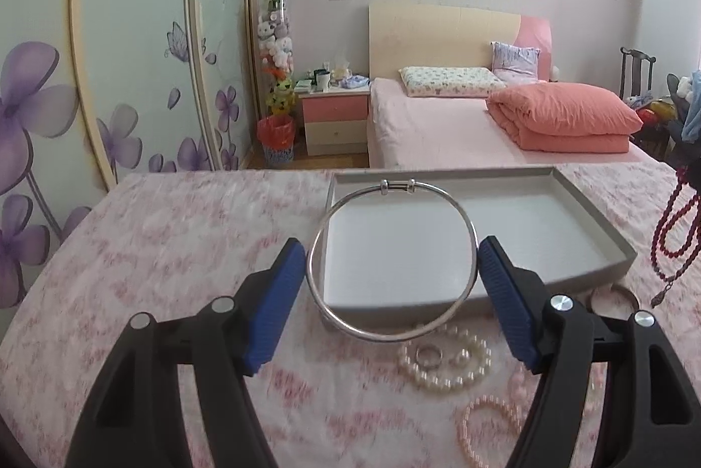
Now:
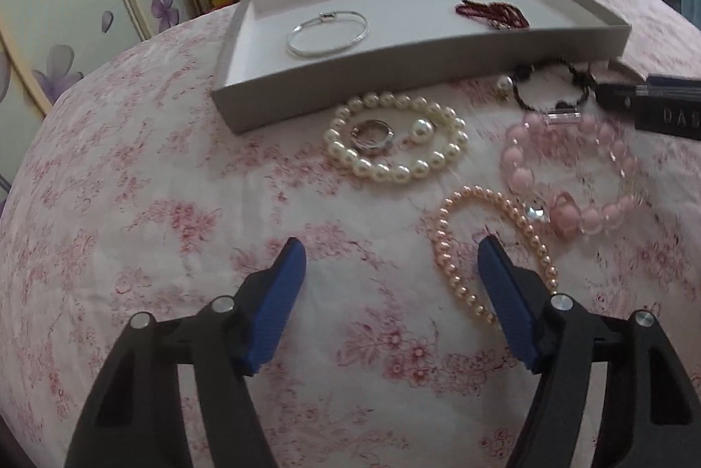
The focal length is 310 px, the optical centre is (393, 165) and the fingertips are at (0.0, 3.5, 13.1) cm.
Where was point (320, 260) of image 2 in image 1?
[387, 430]
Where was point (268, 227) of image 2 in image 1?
[354, 405]
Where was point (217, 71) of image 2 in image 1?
[317, 280]
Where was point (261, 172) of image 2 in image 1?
[349, 366]
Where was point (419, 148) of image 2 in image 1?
[459, 368]
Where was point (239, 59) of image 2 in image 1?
[328, 263]
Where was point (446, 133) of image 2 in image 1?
[478, 358]
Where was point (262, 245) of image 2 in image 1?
[350, 415]
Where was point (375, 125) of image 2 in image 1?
[432, 348]
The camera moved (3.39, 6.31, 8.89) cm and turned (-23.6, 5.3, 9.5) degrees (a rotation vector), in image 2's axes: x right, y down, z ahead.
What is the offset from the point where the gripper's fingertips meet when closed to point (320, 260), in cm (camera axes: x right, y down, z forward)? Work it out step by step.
In image 1: (387, 430)
Lens distortion: too large to triangulate
Depth ≈ 12.3 cm
Right of the camera ≈ -3.1 cm
Down from the camera ≈ 4.0 cm
From the fingertips = (right, down, depth) − fingertips = (-3.1, 4.0, 12.3) − (0.0, 3.5, 13.1) = (-3.1, 0.5, -0.8) cm
Is that point where the fingertips would close? maybe
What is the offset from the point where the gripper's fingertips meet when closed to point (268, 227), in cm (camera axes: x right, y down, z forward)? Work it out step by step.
In image 1: (354, 405)
Lens distortion: too large to triangulate
Depth ≈ 13.3 cm
Right of the camera ≈ -5.8 cm
Down from the camera ≈ 2.9 cm
From the fingertips = (right, down, depth) − fingertips = (-5.8, 2.9, 13.3) − (0.0, 3.5, 13.1) = (-5.8, -0.6, 0.2) cm
Is that point where the fingertips would close? no
